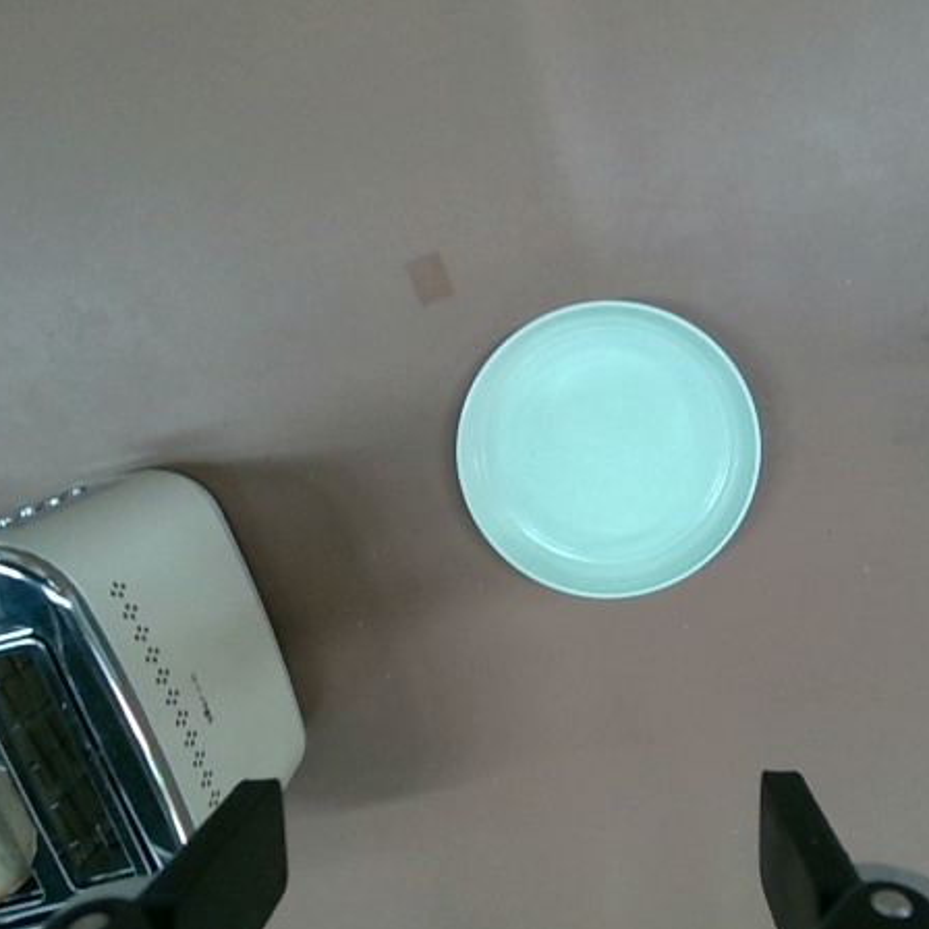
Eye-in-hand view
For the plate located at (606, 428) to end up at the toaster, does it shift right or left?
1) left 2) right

1

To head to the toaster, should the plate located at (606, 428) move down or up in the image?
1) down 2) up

1

